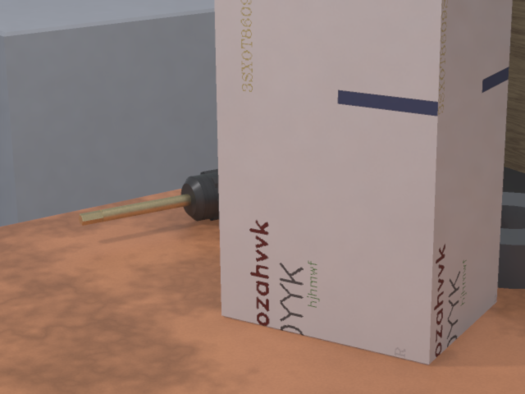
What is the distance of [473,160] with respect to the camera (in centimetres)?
42.9

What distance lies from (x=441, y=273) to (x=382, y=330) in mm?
30

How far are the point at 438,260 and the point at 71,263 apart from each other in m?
0.18

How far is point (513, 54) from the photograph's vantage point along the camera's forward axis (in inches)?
147.73

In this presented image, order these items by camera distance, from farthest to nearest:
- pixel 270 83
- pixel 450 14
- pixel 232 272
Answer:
pixel 232 272 > pixel 270 83 > pixel 450 14

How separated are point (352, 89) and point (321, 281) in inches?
2.88

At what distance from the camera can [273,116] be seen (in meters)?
0.43

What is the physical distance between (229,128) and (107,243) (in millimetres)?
131

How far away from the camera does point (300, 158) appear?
427mm

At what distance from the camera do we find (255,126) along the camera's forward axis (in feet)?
1.42

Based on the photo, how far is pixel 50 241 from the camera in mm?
550

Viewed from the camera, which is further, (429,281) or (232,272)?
(232,272)

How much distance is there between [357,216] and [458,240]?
1.52 inches

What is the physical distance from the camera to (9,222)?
4.888ft

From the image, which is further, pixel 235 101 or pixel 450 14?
pixel 235 101

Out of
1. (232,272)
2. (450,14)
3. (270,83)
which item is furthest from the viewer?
(232,272)

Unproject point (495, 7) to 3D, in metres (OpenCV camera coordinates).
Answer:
(0.082, -0.067, 0.425)

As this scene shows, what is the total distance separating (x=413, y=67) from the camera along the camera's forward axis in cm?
39.4

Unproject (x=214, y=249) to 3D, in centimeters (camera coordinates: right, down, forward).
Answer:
(-2.1, 2.4, 53.7)

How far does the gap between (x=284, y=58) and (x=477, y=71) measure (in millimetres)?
67

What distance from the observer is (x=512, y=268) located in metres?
0.49

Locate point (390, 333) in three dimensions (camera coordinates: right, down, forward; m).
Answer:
(0.045, 0.048, 0.426)
